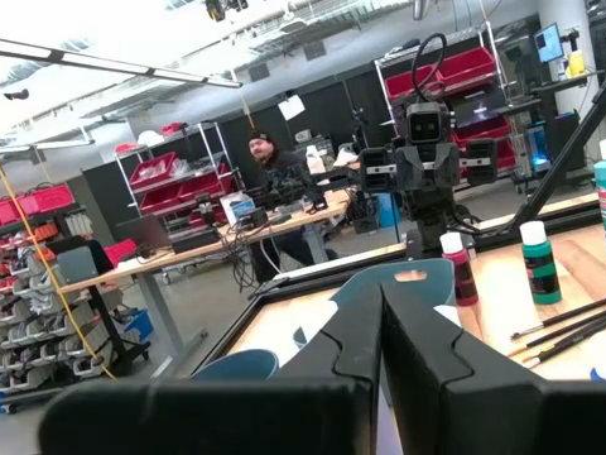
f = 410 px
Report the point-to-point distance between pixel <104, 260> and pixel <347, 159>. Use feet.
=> 7.8
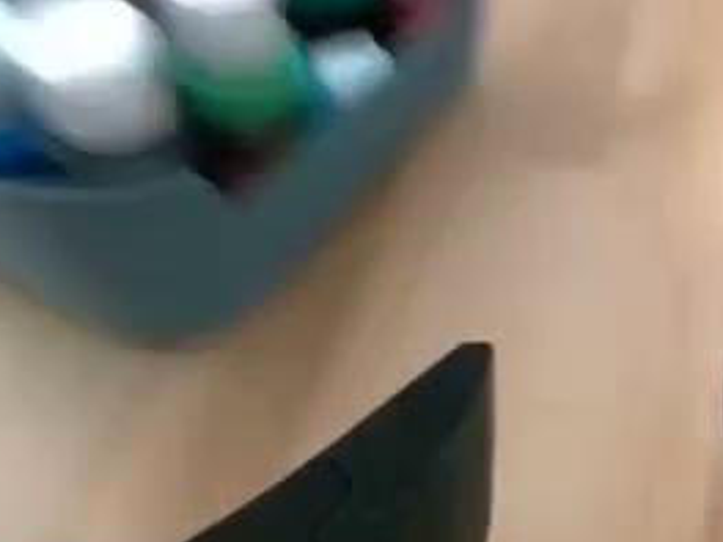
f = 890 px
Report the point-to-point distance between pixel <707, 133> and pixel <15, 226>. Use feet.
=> 0.7
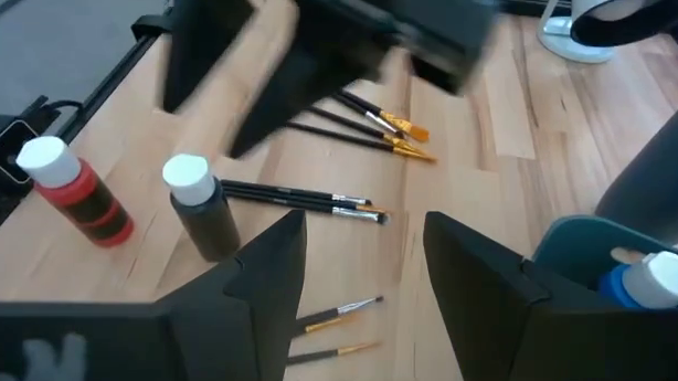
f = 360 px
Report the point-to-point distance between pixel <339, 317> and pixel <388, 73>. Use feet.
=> 1.0
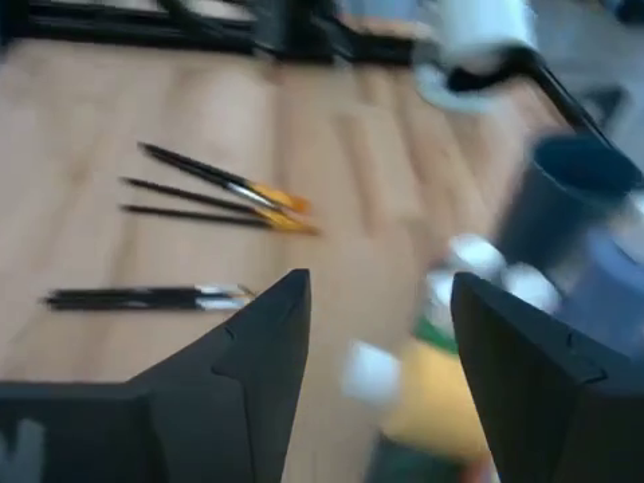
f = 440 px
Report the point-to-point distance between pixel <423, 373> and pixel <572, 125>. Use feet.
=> 1.7
